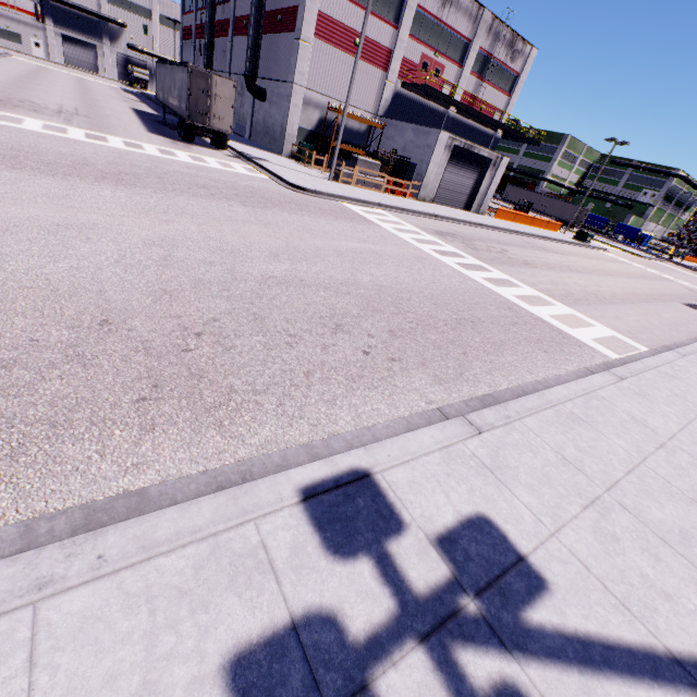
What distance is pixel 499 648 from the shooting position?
2463mm

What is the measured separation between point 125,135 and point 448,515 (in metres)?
22.9

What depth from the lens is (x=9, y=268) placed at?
17.1ft

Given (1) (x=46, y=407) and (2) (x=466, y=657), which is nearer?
(2) (x=466, y=657)

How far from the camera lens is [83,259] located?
6.03 meters

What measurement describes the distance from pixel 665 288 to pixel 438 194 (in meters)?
18.3

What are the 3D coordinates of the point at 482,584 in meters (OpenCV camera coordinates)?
(1.09, 1.91, 2.82)

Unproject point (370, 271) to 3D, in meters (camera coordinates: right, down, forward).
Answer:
(0.63, -2.17, 9.84)

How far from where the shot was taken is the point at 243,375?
461 centimetres

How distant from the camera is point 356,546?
280 cm

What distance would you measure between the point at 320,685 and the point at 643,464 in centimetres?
518

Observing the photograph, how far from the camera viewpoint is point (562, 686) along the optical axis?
2371 mm

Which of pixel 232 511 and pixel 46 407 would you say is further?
pixel 46 407

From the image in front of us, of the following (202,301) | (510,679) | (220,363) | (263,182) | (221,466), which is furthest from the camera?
(263,182)

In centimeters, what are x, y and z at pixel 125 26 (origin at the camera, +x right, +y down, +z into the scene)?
(-4060, -5867, 6353)

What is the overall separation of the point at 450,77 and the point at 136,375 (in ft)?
129

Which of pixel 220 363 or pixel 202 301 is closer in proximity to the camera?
pixel 220 363

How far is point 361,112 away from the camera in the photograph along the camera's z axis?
2944cm

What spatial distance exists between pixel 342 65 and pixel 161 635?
33978 millimetres

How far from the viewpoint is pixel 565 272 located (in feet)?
62.5

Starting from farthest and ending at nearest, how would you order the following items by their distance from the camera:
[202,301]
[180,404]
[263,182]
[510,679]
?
[263,182] > [202,301] > [180,404] > [510,679]

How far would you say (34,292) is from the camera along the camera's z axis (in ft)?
16.0

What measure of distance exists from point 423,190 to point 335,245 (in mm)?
19344
